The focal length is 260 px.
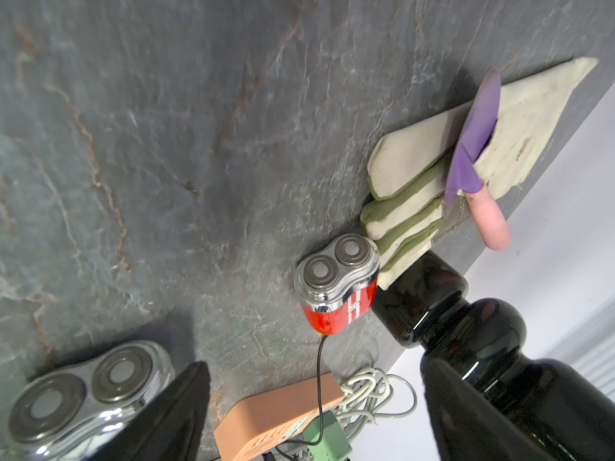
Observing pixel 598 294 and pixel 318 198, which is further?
pixel 598 294

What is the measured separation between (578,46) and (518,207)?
11.55 inches

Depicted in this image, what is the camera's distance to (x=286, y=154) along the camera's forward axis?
11.5 centimetres

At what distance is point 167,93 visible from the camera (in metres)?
0.079

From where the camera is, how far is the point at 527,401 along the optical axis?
0.607ft

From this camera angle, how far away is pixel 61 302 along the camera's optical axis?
95 millimetres

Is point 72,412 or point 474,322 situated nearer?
point 72,412

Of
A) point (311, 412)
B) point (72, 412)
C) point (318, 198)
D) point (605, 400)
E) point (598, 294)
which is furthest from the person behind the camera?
point (598, 294)

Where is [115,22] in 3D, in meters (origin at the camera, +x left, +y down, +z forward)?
(0.048, -0.049, 0.065)

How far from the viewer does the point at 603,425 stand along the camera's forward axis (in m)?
0.164

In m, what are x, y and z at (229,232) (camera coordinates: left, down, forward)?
(0.036, 0.001, 0.121)

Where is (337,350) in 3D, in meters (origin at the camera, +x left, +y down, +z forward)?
(-0.035, 0.130, 0.302)

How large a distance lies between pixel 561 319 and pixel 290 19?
58.3cm

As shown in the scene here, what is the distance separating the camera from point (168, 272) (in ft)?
0.372

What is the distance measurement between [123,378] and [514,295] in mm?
583

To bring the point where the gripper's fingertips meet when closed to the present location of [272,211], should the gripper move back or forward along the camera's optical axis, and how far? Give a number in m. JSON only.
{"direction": "forward", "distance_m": 0.033}

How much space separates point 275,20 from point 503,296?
578 millimetres

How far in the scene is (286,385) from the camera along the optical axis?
0.270 m

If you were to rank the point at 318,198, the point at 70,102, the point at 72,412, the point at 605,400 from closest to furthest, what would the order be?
the point at 70,102
the point at 72,412
the point at 318,198
the point at 605,400

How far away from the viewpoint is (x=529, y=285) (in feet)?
1.479

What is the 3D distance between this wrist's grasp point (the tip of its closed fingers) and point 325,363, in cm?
23.1

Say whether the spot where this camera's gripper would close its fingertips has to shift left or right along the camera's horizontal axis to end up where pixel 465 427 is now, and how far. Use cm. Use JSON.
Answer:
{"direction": "right", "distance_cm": 4.2}

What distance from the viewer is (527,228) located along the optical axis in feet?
1.450

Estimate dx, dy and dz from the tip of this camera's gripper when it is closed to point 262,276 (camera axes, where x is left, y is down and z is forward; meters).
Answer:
(0.028, -0.024, 0.059)

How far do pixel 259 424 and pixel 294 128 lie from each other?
0.227m
